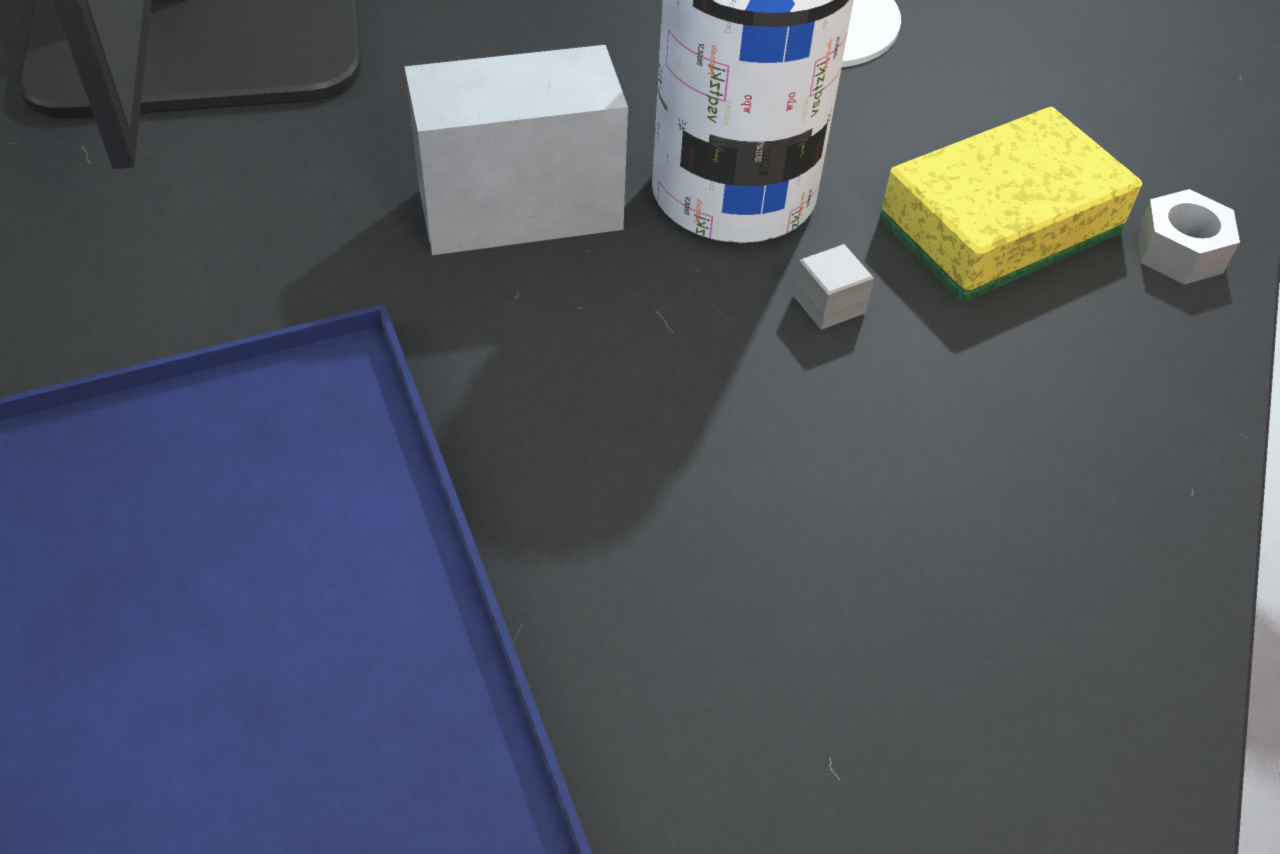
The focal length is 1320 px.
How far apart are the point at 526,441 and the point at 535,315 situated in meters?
0.072

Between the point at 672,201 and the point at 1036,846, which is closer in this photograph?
the point at 1036,846

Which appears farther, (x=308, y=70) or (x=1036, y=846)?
(x=308, y=70)

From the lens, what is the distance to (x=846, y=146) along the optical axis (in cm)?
67.0

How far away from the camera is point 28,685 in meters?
0.463

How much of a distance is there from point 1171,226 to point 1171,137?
0.098 metres

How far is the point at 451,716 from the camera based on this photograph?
1.514 ft

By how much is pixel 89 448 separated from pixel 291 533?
0.312 feet

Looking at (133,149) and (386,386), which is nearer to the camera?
(133,149)

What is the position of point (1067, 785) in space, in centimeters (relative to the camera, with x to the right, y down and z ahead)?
(14.8, 12.4, 45.7)

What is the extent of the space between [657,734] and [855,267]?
0.231 m

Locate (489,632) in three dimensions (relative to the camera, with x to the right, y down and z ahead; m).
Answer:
(-0.055, 0.075, 0.483)

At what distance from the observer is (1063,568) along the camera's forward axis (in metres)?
0.514

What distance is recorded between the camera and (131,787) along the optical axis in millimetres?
441

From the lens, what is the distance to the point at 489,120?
0.560m

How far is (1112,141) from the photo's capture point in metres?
0.681

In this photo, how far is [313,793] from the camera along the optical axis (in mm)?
442
